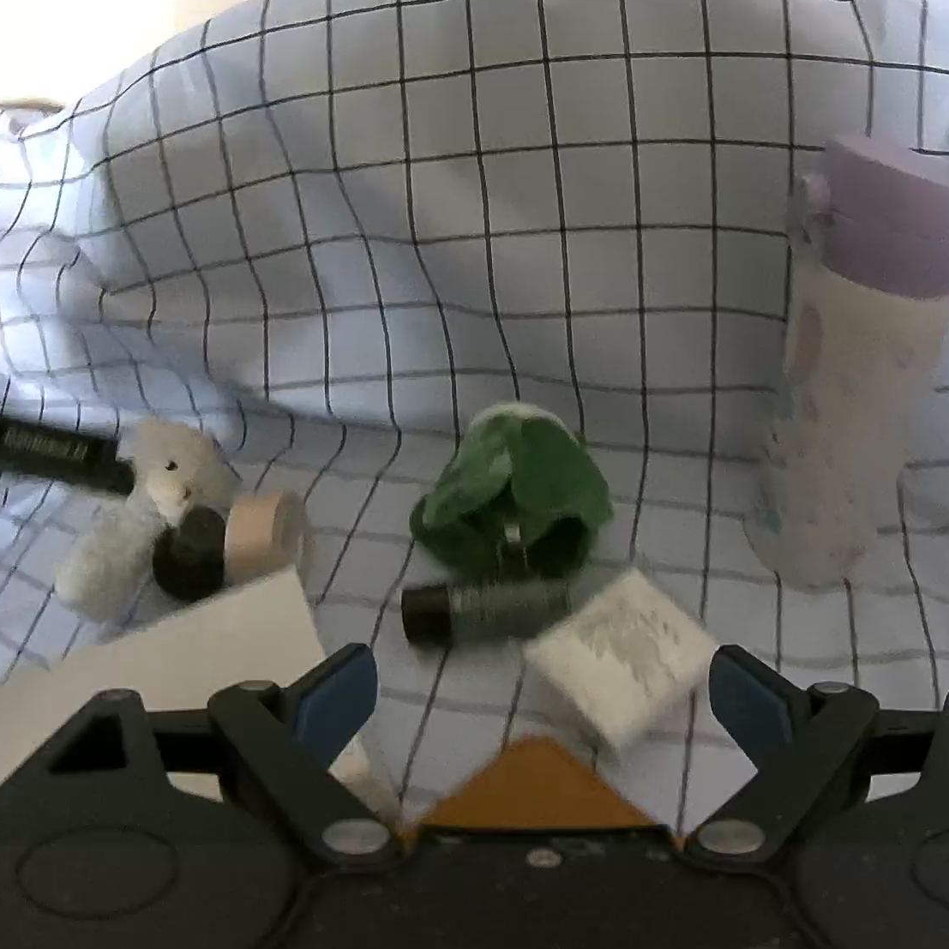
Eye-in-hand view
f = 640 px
A tight bounding box around the dark cap at pixel (188, 553) must grow to also include the dark tube. Which side edge has to be pushed outward, the right or left one? -> right
Panning which way, left or right, would be sensible if you want the dark cap at pixel (188, 553) centred in the shot? -> left
Sweeping your gaze down the frame from its upper edge, which would you notice first, the bottle at pixel (858, 360) or the dark cap at pixel (188, 553)? -> the bottle
Sweeping your gaze up the frame from its lower edge, which would you notice first, the bottle at pixel (858, 360) or the dark cap at pixel (188, 553)? -> the dark cap
In normalised coordinates running from -1 at the left edge to +1 at the right edge, is the bottle at pixel (858, 360)'s horizontal coordinate positive or negative? -> positive
